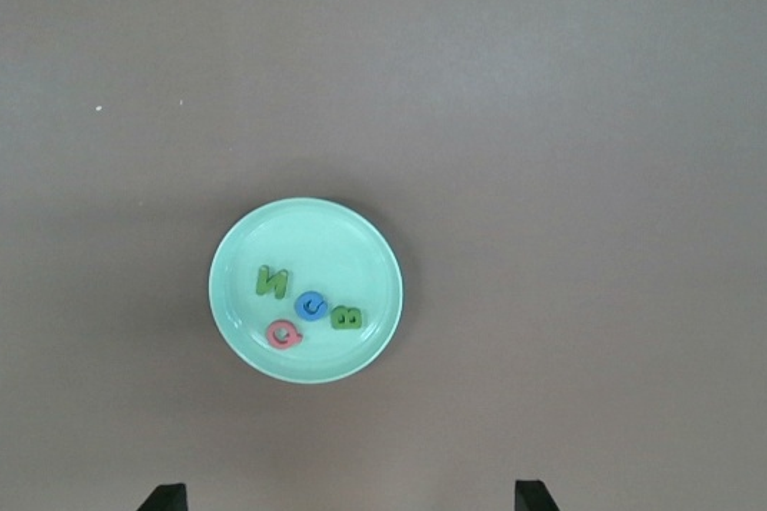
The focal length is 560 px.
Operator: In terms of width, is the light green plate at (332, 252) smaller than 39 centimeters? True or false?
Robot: True
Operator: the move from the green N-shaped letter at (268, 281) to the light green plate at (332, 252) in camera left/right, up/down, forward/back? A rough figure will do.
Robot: Right 7 centimeters, up 3 centimeters and back 1 centimeter
